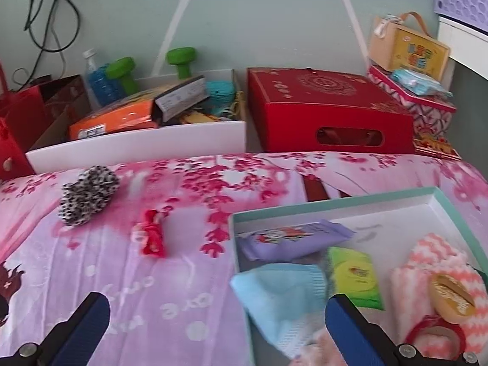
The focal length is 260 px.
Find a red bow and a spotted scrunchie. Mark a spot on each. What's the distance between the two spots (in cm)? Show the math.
Red bow: pixel (151, 237), depth ≈ 26.1 cm
Spotted scrunchie: pixel (89, 194), depth ≈ 30.6 cm
Gap across the image ≈ 10.9 cm
Depth gap = 30.6 − 26.1 = 4.5 cm
Straight-line distance = √(gap across the image² + depth gap²) = √(10.9² + 4.5²) = 11.8 cm
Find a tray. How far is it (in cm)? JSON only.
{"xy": [387, 223], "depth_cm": 26.7}
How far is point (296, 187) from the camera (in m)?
0.323
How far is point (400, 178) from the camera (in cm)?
32.0
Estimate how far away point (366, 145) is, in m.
0.436
